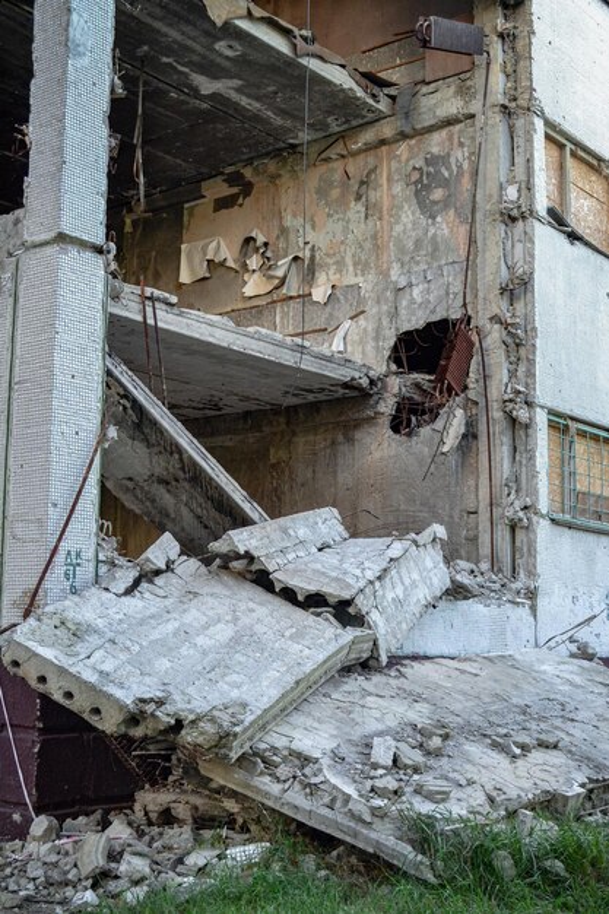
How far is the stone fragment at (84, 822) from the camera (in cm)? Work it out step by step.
Edges: (61, 830), (102, 818)
Real size ~ 25.4 cm
Size in pixels = sqrt((102 - 61)**2 + (830 - 818)**2) = 43 px
Focal length ~ 1100 px
Depth = focal length * real size / size in pixels = 1100 * 25.4 / 43 = 649.8 cm
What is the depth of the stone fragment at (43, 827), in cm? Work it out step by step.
Edges: (29, 829), (59, 829)
Real size ~ 17.6 cm
Size in pixels = 59 - 29 = 30 px
Depth = focal length * real size / size in pixels = 1100 * 17.6 / 30 = 645.3 cm
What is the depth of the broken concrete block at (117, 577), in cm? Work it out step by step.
Edges: (132, 562), (106, 591)
Real size ~ 25.6 cm
Size in pixels = sqrt((132 - 106)**2 + (591 - 562)**2) = 39 px
Depth = focal length * real size / size in pixels = 1100 * 25.6 / 39 = 722.1 cm
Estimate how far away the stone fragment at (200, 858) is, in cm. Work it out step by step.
Edges: (191, 869), (217, 849)
Real size ~ 17.5 cm
Size in pixels = sqrt((217 - 191)**2 + (869 - 849)**2) = 33 px
Depth = focal length * real size / size in pixels = 1100 * 17.5 / 33 = 583.3 cm
